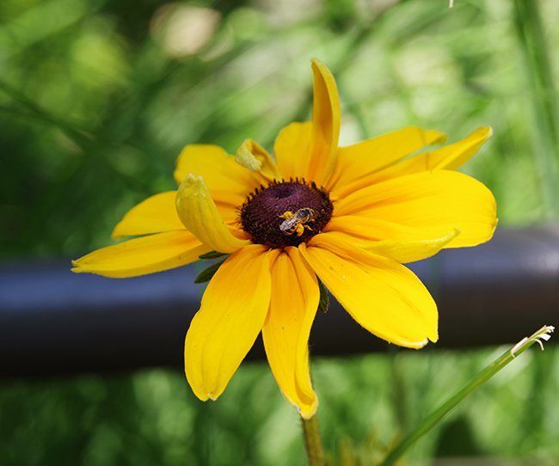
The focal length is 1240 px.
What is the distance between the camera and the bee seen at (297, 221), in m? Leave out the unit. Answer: 0.242
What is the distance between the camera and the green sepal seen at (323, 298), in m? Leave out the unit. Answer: 0.238
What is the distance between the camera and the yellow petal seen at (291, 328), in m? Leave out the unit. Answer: 0.228
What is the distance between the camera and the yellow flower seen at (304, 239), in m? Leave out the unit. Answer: 0.247
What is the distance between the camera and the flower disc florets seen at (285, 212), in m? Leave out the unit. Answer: 0.245
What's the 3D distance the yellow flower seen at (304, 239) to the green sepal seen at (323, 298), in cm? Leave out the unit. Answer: 1.5
